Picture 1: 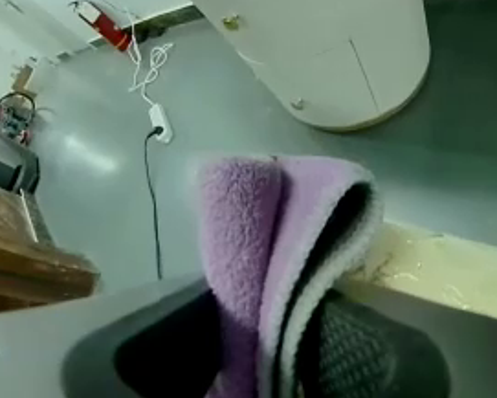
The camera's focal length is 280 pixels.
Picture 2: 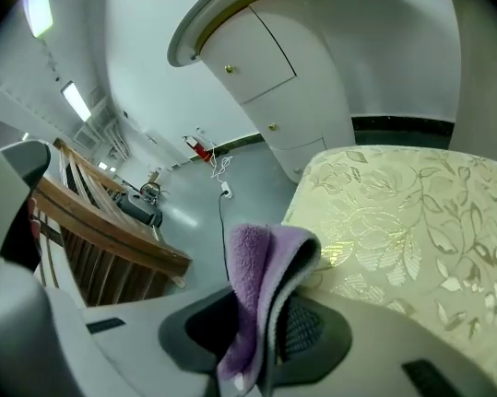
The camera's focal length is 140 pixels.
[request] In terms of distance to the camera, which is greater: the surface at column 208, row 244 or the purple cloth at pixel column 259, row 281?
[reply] The surface at column 208, row 244 is more distant.
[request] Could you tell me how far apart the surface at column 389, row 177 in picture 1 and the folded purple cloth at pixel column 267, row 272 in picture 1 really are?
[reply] I get 51.8 cm.
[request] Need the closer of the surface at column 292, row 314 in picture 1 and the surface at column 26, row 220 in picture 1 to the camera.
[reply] The surface at column 292, row 314 in picture 1 sits closer.
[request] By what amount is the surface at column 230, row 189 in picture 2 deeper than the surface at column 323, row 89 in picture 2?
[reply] Estimated 82.2 cm.
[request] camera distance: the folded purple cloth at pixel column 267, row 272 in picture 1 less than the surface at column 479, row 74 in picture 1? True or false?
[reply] True
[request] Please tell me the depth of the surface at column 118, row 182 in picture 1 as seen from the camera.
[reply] The depth is 110.1 cm.
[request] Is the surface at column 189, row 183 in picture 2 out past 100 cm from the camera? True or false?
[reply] True
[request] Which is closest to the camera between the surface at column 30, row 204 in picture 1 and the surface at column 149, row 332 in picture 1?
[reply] The surface at column 149, row 332 in picture 1 is closest.
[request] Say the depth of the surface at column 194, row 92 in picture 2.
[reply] The depth is 113.1 cm.
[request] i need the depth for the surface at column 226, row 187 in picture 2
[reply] The depth is 115.7 cm.
